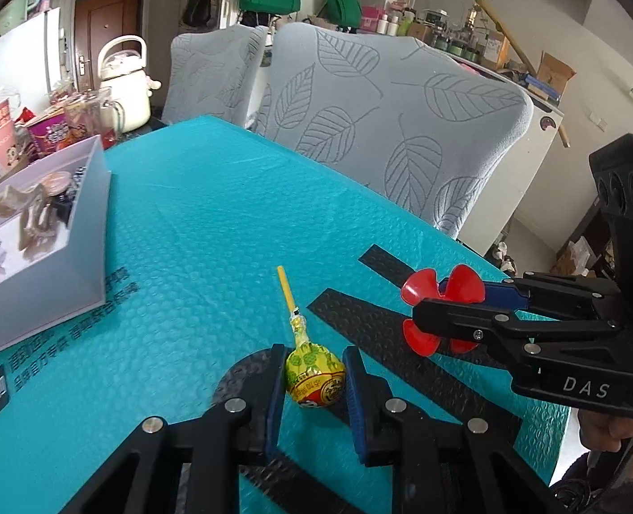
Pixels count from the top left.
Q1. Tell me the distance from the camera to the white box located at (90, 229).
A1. 15.9 cm

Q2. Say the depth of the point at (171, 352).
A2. 13.9 cm

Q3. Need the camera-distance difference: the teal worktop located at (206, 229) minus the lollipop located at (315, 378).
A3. 11.6 cm

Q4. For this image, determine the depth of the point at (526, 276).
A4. 14.5 cm

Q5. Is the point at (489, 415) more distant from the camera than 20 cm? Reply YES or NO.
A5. NO

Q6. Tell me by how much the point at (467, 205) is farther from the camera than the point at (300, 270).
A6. 14.5 cm

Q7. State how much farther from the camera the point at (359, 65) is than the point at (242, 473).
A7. 27.2 cm

